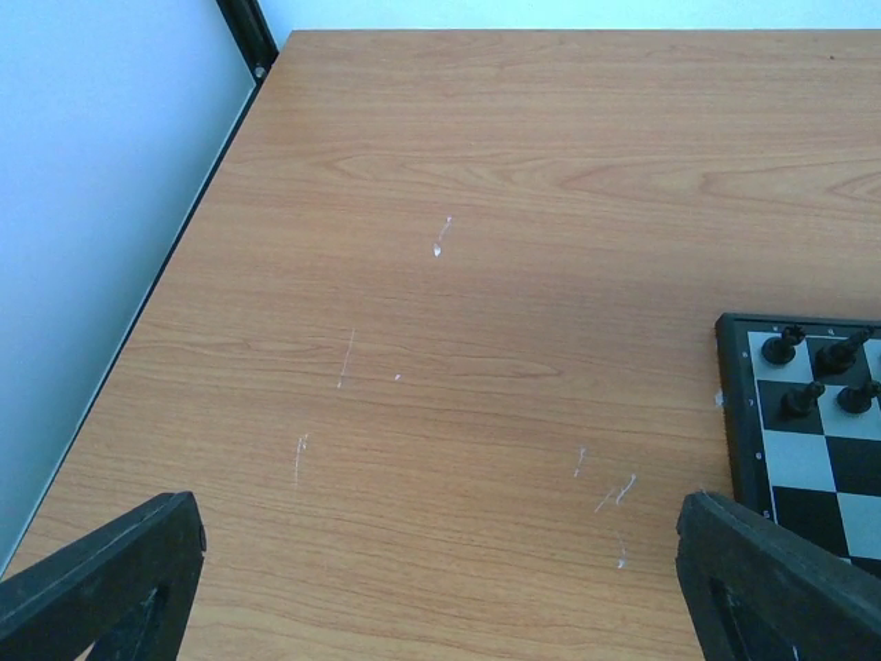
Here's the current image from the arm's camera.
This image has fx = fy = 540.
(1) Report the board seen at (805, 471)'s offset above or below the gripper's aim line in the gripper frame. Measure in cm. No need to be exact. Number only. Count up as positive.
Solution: -12
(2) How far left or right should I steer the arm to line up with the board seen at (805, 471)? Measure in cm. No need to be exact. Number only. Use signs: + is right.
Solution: 20
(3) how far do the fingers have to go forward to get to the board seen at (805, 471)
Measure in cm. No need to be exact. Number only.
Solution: 16
